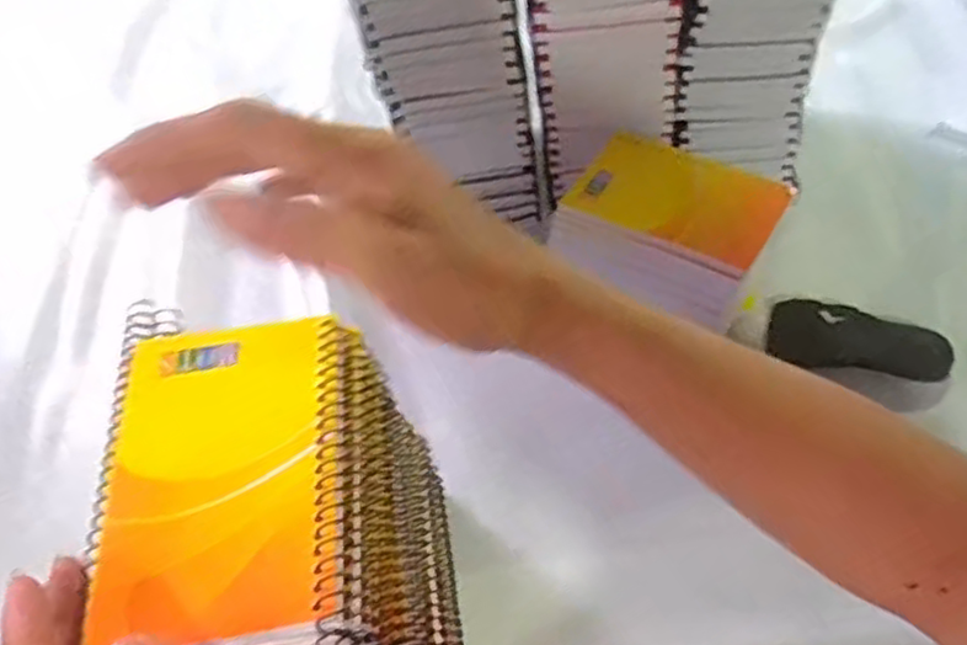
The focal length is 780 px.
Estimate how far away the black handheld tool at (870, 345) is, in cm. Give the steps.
Opposite edges: (765, 328), (954, 361)
Real size across the line of sight: about 13.1 cm
Size in pixels = sqrt((954 - 765)^2 + (361 - 328)^2) = 192 px
Depth = focal length * real size / size in pixels = 780 * 13.1 / 192 = 53.2 cm
